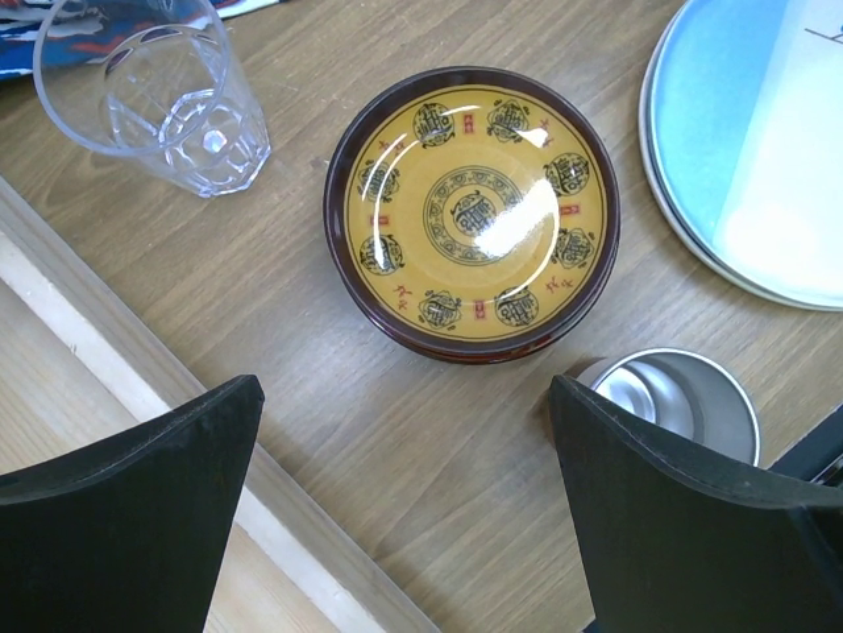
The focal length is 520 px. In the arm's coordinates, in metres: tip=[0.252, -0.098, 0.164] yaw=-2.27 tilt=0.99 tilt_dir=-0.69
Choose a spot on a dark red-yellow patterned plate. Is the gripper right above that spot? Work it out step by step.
Dark red-yellow patterned plate: at (472, 223)
Spot straight below the gripper: (418, 384)
Gap right in the picture ~ 0.029 m
Gap up in the picture ~ 0.086 m
Picture right, in the arm's axes = (cos(yaw), sin(yaw)) = (cos(-2.27), sin(-2.27)) = (-0.644, -0.765)
Picture up, in the arm's axes = (-sin(yaw), cos(yaw)) = (0.765, -0.644)
Move = gap right * picture right + gap up * picture up = 0.029 * (-0.644, -0.765) + 0.086 * (0.765, -0.644) = (0.047, -0.078) m
Target = tip + move = (0.252, -0.098) + (0.047, -0.078) = (0.299, -0.176) m
Length of the move = sqrt(0.047**2 + (-0.078)**2) = 0.091 m
Lined up (within 0.02 m)? 0.091 >= 0.02, so no
